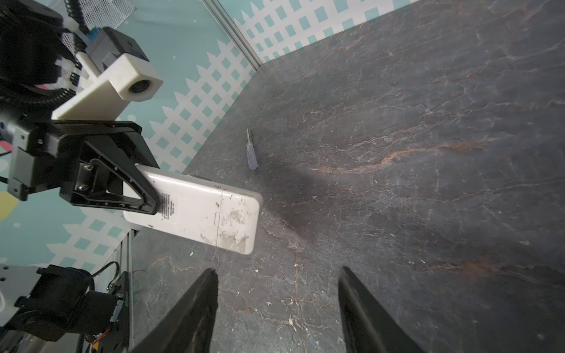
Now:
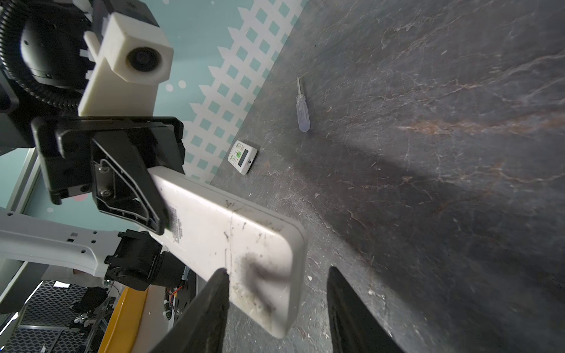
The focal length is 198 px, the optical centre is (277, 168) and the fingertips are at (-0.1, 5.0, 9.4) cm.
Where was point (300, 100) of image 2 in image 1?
[249, 146]
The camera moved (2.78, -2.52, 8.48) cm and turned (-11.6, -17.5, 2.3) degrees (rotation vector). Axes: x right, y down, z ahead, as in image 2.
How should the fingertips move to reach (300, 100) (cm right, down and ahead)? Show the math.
Same point in image 1: (249, 146)
Lens distortion: small
Corrected for the turn = (249, 146) rotated by (11.6, 17.5, -2.3) degrees = (309, 103)
Disparity in x = 309 - 300 = 9 px, too small to triangulate
Depth ≈ 30.8 cm
Right of the camera ≈ 3.6 cm
Down from the camera ≈ -9.8 cm
Offset = (right, down, depth) - fingertips = (3.6, -9.8, 30.8) - (-0.1, 5.0, 9.4) = (3.7, -14.8, 21.4) cm
Between the fingers? no
